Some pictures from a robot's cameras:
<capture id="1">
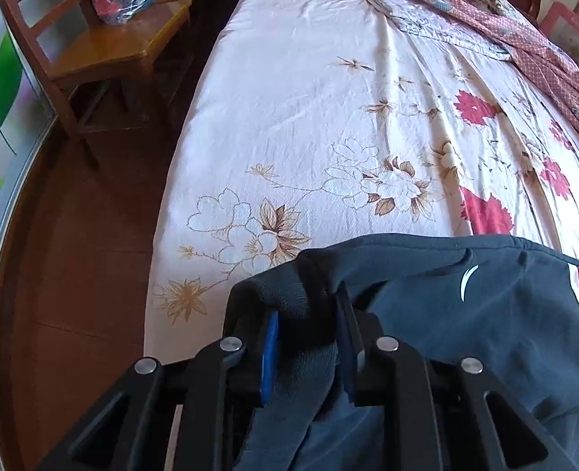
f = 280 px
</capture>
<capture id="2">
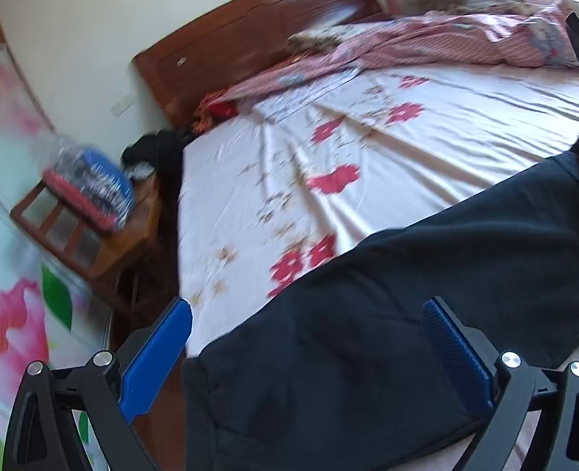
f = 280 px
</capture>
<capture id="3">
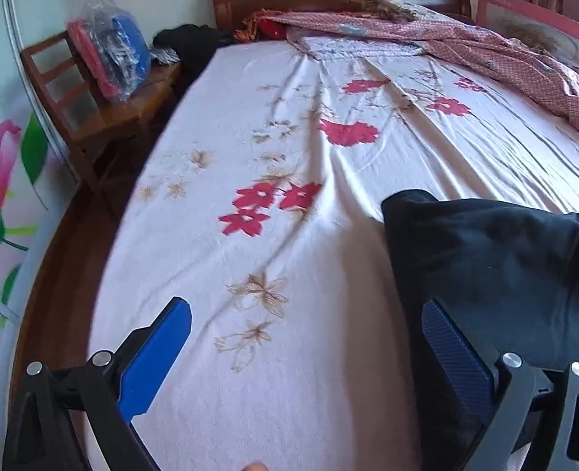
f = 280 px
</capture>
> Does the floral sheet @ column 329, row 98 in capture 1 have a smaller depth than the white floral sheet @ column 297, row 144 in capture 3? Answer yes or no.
yes
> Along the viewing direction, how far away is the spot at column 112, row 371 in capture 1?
60.4 cm
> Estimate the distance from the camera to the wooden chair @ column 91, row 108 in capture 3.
97.1 cm
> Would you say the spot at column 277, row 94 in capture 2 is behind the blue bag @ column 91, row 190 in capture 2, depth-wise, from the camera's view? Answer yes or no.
yes
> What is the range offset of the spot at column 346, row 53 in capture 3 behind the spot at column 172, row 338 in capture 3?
69.6 cm
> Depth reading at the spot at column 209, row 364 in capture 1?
6.9 cm
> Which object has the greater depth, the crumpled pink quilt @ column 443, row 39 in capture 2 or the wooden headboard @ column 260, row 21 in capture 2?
the wooden headboard
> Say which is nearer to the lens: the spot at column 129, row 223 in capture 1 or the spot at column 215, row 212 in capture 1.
the spot at column 215, row 212 in capture 1
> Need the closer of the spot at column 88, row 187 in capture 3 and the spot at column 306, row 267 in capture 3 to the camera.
the spot at column 306, row 267 in capture 3
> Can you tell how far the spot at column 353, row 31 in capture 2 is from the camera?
116.0 cm
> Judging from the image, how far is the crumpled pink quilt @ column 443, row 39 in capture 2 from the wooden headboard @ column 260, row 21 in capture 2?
132.4 cm
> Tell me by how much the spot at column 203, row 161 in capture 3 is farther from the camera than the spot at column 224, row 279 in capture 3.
14.9 cm
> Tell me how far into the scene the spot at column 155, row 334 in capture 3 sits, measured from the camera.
8.5 cm
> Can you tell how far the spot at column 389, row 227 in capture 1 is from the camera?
25.8 cm
